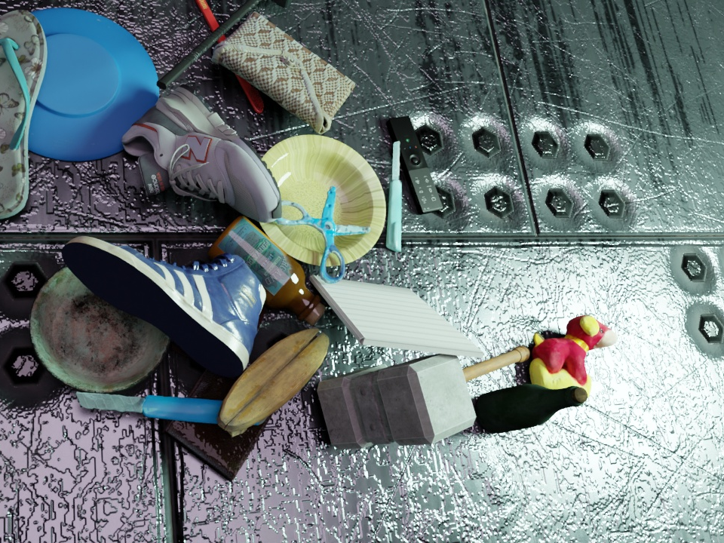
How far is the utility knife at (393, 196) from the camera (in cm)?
96.8
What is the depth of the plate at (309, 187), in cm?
92.0
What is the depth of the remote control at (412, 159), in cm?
99.8
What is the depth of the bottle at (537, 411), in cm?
84.1
